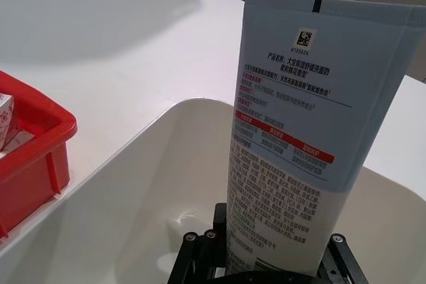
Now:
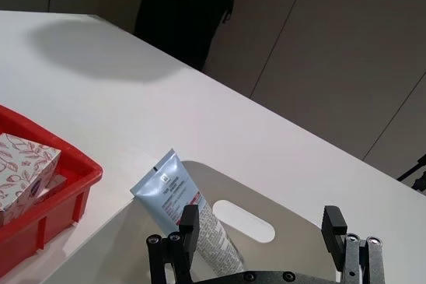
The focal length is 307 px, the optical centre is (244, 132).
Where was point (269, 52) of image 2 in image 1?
out of view
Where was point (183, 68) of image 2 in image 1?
out of view
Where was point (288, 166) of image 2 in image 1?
hidden
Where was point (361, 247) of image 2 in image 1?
on the gripper
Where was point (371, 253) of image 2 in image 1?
on the gripper
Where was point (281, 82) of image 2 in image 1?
hidden
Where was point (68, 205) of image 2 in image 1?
[32, 174]
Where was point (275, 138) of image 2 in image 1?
hidden
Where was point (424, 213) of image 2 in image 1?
out of view
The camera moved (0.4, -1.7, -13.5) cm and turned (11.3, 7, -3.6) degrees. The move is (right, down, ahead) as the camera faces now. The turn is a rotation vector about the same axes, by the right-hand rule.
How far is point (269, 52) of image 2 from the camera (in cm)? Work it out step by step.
In image 1: out of view, so can't triangulate
Depth by eye ≈ 200.3 cm
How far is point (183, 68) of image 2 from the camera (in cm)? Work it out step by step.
In image 1: out of view, so can't triangulate
Depth by eye ≈ 90.2 cm
